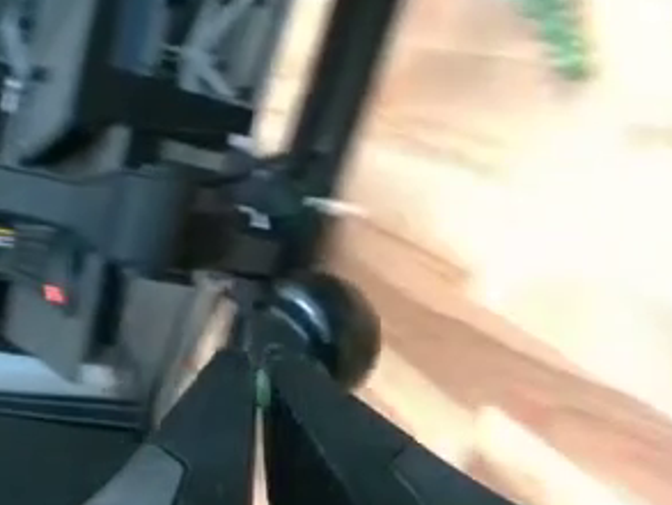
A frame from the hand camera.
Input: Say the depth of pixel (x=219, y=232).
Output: 564 mm
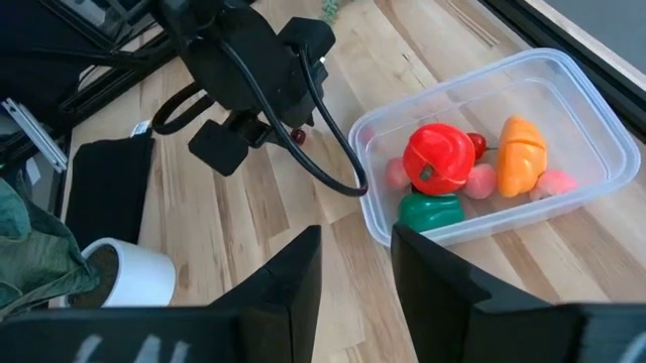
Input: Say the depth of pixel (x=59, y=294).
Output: 317 mm
